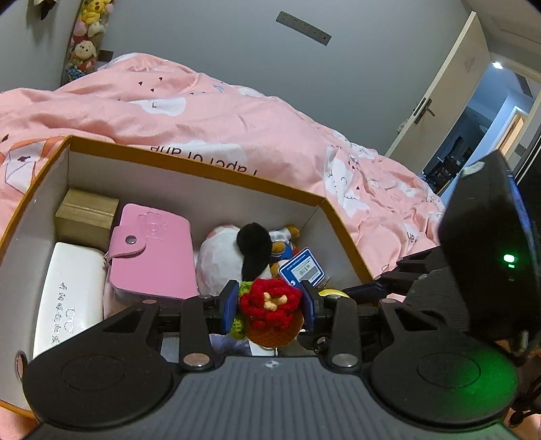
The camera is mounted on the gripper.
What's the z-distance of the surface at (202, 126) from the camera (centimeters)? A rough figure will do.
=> The depth of the surface at (202, 126) is 40 centimeters.
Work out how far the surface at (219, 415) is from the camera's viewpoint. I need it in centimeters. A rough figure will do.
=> The surface at (219, 415) has a depth from the camera of 4 centimeters.
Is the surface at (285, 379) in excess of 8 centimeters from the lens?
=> no
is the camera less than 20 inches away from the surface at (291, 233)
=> yes
